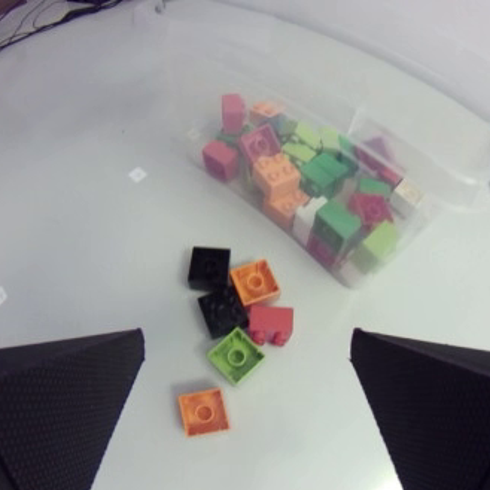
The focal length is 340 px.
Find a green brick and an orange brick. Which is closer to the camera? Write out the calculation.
Green brick: pixel (237, 356), depth ≈ 24.7 cm
Orange brick: pixel (200, 404), depth ≈ 22.4 cm
Comparison: 22.4 < 24.7
Answer: orange brick
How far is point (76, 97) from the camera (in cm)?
43.6
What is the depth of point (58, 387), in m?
0.055
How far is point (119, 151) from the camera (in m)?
0.371
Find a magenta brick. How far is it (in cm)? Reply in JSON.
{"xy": [221, 157], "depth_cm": 30.3}
